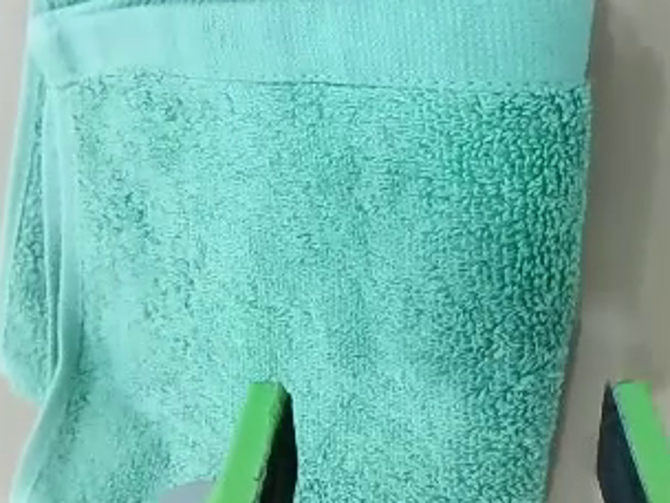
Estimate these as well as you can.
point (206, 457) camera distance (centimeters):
20
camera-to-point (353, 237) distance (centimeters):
17
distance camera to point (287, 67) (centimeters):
16
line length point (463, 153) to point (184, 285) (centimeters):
9
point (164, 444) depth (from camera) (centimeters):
21
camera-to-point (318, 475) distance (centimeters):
18
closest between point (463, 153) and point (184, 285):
point (463, 153)
